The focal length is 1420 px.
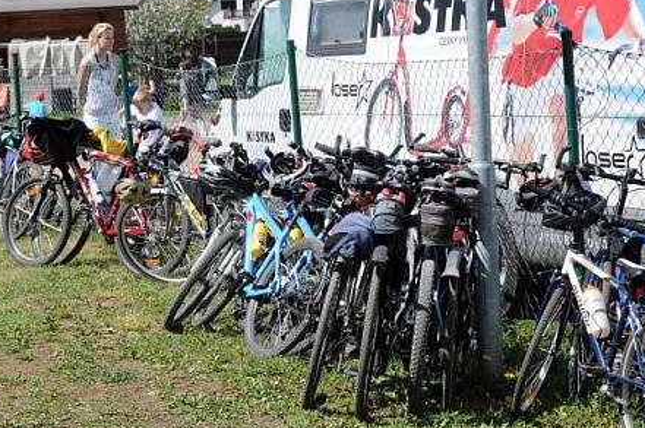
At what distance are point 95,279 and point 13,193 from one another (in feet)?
4.80

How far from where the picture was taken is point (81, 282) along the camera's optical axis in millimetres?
10991

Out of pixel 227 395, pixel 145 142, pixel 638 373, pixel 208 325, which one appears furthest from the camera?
pixel 145 142

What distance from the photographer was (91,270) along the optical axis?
1148cm

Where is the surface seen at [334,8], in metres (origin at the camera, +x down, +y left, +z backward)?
(-1.66, -0.09, -11.40)

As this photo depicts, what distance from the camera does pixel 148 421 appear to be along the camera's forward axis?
6937mm

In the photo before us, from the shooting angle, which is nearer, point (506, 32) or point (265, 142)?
point (506, 32)

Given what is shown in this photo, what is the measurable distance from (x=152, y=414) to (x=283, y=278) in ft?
4.05

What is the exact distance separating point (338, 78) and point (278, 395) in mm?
4460

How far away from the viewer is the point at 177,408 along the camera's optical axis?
716 centimetres

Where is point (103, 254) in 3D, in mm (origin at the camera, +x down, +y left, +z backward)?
(354, 1894, -12232)

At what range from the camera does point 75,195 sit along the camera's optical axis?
11.7 meters

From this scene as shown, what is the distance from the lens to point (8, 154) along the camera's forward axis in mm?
13679

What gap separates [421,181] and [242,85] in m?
5.62

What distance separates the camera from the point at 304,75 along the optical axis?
38.5 feet

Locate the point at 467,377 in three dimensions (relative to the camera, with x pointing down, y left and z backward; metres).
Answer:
(0.82, -0.73, -7.14)

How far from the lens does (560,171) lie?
7076 millimetres

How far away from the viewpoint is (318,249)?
764cm

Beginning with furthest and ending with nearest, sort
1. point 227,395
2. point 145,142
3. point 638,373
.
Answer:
point 145,142, point 227,395, point 638,373

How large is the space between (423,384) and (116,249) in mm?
5348

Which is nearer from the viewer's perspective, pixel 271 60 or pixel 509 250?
pixel 509 250

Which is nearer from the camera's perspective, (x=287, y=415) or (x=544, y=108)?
(x=287, y=415)

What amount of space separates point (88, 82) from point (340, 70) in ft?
9.43
